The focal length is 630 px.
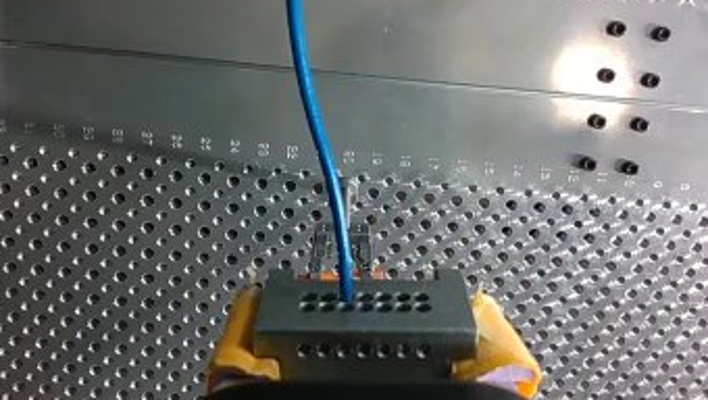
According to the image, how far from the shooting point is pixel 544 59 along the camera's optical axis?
0.423m

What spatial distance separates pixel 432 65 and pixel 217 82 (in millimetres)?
144

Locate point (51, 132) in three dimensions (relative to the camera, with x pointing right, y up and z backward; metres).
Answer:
(-0.207, 0.046, -0.434)

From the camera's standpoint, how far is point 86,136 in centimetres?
43.5

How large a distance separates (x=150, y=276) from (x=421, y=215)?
0.671 ft

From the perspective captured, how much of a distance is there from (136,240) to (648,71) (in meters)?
0.377

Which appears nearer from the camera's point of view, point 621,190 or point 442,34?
point 442,34

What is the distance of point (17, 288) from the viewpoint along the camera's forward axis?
46.4cm

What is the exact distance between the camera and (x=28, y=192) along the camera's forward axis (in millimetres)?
446

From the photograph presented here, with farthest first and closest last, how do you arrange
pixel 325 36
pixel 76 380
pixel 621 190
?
1. pixel 76 380
2. pixel 621 190
3. pixel 325 36

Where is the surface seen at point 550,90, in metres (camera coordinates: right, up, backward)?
(0.133, 0.074, -0.429)

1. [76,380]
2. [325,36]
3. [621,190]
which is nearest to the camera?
[325,36]

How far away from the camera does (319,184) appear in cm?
44.5

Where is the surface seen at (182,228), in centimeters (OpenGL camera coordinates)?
(-12.4, -2.0, -45.3)

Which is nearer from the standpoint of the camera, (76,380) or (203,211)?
(203,211)

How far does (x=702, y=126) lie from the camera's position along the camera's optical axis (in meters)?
0.436

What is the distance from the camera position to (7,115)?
1.413 feet

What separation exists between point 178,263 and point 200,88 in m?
0.129

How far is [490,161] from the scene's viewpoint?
1.450 ft

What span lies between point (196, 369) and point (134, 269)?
0.303ft

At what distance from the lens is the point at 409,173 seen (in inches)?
17.48

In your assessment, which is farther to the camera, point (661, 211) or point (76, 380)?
point (76, 380)

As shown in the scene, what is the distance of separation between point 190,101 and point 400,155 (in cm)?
14.8
